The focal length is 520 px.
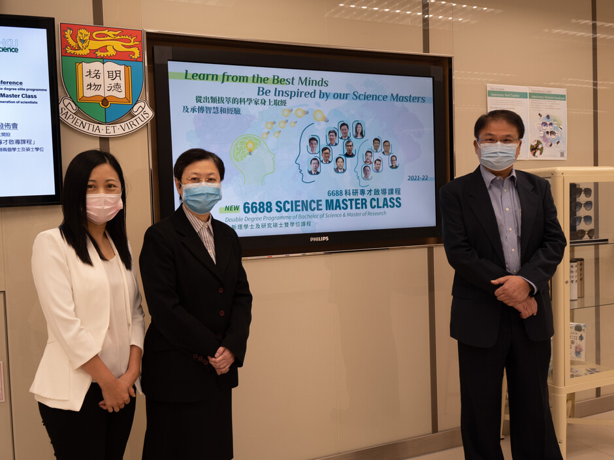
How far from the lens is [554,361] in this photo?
109 inches

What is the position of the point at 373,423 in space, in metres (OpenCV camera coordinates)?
(0.38, 1.10, 2.96)

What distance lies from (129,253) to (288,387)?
124 centimetres

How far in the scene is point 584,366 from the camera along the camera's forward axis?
295 centimetres

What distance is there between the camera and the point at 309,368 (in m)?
2.81

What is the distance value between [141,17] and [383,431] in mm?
2529

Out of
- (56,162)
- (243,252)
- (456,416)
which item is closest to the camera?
(56,162)

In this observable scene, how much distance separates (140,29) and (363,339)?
6.43ft

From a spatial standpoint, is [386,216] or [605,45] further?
[605,45]

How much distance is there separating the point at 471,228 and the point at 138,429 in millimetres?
1822

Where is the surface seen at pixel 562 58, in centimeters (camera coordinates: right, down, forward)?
(167, -112, 338)

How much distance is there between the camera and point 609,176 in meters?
2.83

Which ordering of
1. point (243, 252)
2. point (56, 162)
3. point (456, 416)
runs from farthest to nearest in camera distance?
point (456, 416), point (243, 252), point (56, 162)

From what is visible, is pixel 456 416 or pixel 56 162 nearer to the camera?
pixel 56 162

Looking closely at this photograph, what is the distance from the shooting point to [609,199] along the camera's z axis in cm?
297

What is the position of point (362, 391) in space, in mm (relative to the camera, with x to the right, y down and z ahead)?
(311, 909, 2928)

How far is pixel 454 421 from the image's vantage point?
3.14m

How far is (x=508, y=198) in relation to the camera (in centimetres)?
236

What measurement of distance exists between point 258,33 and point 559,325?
2.17 m

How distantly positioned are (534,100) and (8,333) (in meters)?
3.19

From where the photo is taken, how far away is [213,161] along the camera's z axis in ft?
6.66

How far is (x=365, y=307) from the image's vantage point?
9.62 ft

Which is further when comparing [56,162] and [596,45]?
[596,45]
